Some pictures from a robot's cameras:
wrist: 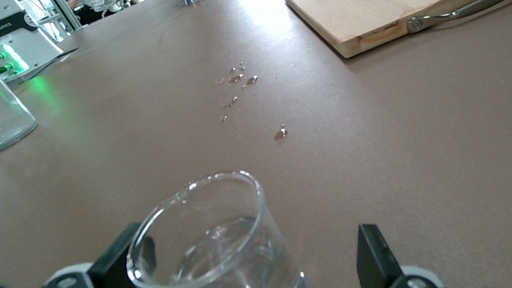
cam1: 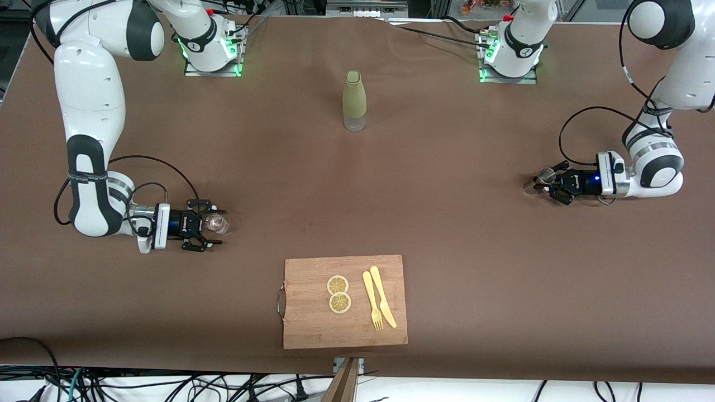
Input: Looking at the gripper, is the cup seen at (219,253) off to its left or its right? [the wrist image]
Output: That's left.
